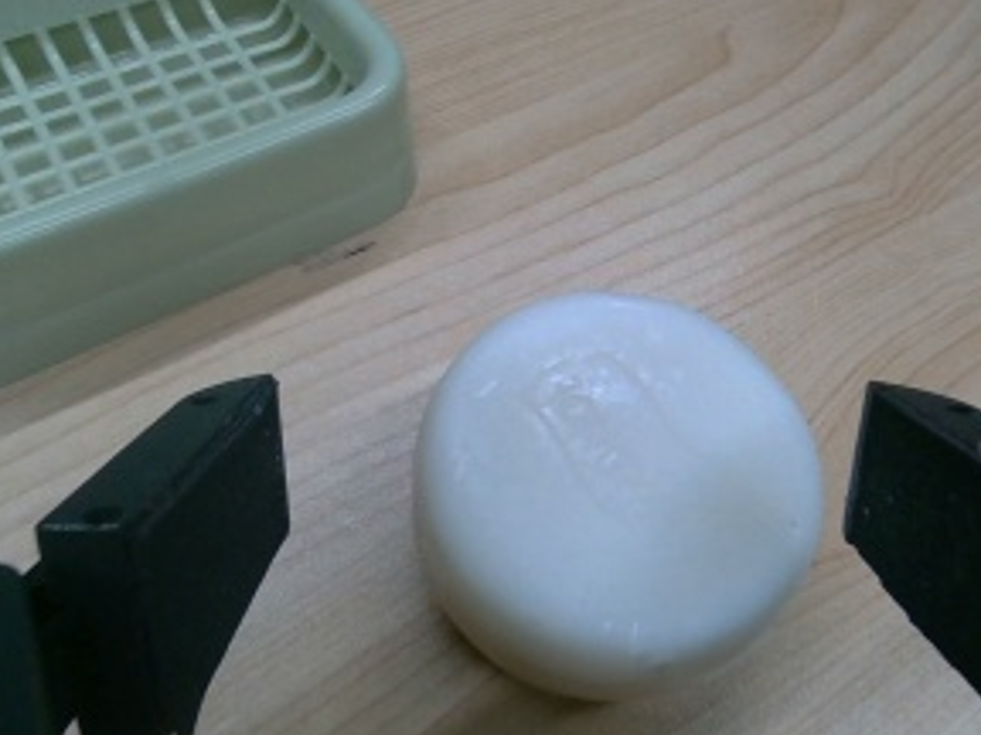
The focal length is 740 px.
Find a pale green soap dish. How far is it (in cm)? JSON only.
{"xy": [93, 158], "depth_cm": 16.2}
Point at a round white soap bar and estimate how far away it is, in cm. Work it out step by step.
Location: (618, 488)
Opposite edges: (464, 352), (751, 638)
Apparent span = sqrt((751 - 464)^2 + (638 - 352)^2) = 405 px
Real span: about 6.0 cm
Distance from the camera = focal length * real span / apparent span = 740 * 6.0 / 405 = 11.0 cm
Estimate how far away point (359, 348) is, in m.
0.161
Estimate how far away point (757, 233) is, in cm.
18.6
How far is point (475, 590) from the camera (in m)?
0.105
